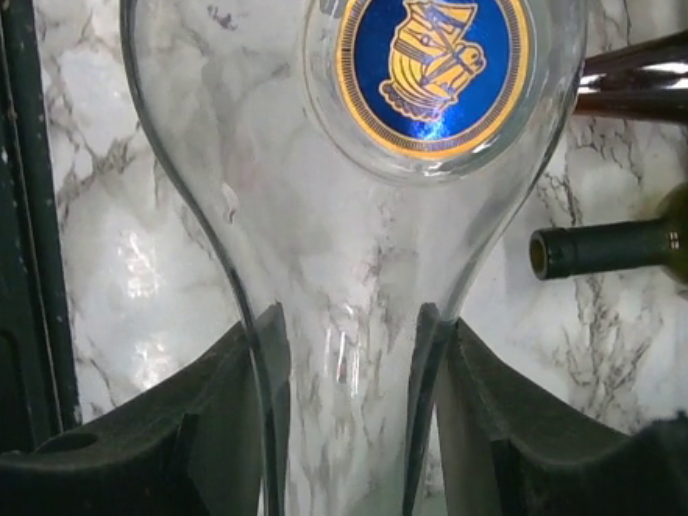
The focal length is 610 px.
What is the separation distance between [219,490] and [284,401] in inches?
1.10

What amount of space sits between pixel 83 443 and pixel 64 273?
1.012 ft

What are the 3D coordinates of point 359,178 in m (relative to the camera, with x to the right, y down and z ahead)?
(0.002, -0.011, 0.088)

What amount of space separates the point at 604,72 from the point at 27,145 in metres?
0.322

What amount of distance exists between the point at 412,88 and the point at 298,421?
0.203ft

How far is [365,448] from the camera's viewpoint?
0.107 meters

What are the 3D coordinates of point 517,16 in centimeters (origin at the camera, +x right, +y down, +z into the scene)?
(2.3, -3.2, 7.9)

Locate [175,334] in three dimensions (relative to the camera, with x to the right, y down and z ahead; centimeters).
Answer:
(-9.9, 4.5, 36.8)

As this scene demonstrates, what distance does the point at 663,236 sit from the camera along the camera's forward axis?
0.332m

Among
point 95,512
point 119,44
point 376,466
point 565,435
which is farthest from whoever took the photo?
point 119,44

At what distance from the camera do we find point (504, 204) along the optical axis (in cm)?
9.1

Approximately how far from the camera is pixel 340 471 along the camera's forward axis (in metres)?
0.109

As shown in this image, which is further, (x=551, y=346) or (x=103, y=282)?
(x=551, y=346)

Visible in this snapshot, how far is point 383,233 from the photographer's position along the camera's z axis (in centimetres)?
9.2

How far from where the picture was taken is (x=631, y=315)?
0.396 meters

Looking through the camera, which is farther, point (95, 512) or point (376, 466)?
point (376, 466)

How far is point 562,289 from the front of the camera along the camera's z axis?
0.388m

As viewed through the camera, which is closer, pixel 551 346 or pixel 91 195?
pixel 91 195

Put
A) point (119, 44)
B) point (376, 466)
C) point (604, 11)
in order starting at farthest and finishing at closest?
point (604, 11) → point (119, 44) → point (376, 466)

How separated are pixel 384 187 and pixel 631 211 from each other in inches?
13.69

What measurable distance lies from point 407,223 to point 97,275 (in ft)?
1.008

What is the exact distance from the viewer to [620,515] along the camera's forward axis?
0.114 ft

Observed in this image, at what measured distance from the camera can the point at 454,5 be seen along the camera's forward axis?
78 mm
